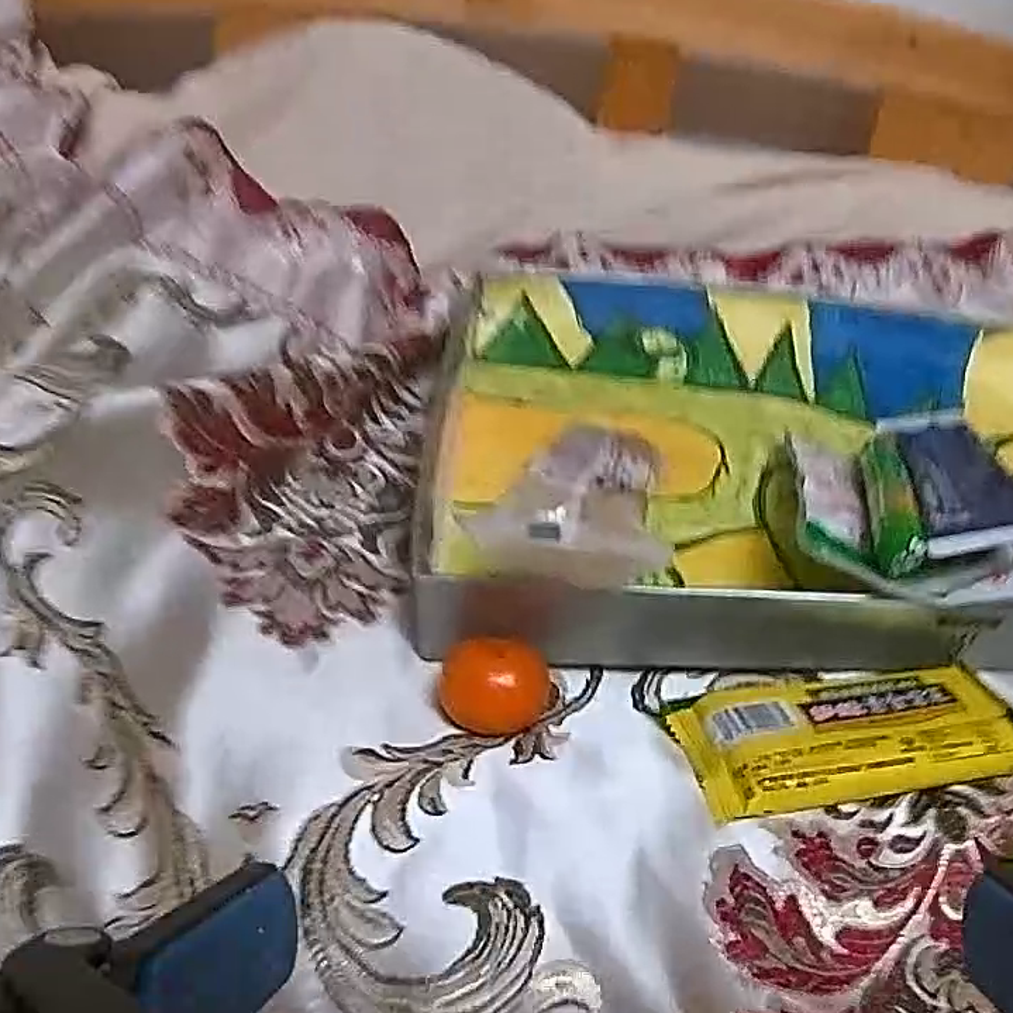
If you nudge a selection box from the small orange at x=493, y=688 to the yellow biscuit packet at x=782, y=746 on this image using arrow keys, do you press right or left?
right

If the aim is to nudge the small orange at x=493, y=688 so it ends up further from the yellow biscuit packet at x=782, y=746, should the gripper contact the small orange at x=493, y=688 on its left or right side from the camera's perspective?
right

